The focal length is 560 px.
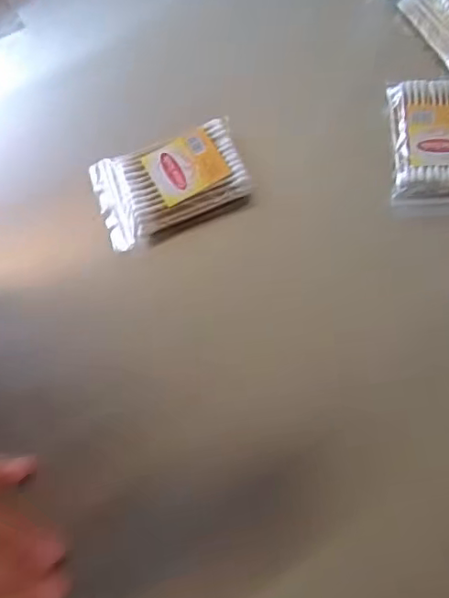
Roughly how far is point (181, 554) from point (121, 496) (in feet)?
0.31

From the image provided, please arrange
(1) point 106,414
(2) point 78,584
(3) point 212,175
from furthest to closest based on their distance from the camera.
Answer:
(1) point 106,414 > (2) point 78,584 > (3) point 212,175

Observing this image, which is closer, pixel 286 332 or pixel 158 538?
pixel 158 538

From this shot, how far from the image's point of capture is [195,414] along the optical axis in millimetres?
718

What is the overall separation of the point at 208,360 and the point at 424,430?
0.29 m

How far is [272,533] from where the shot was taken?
69.1cm

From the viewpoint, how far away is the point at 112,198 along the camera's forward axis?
1.156 ft

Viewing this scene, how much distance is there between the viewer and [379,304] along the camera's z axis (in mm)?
714

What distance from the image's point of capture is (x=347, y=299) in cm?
72.0

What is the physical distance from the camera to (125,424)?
691 mm

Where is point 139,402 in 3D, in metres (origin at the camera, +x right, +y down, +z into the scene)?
(-0.100, 0.123, 0.699)

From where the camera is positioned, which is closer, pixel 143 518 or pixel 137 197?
pixel 137 197

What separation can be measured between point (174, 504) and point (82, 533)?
104mm

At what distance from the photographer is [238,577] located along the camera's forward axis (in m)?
0.66

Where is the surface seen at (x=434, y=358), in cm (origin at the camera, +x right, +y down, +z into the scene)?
(27.1, 7.7, 71.1)

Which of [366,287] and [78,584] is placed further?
[366,287]

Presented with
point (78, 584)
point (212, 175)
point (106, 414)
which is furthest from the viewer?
point (106, 414)

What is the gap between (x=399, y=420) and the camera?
0.72 meters

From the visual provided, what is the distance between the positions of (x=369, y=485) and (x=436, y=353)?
18.7cm

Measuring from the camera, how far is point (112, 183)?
35.4 cm

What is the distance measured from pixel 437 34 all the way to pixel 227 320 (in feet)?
1.47

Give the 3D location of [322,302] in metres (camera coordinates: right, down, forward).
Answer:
(0.127, 0.004, 0.724)

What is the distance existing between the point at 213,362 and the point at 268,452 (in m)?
0.13
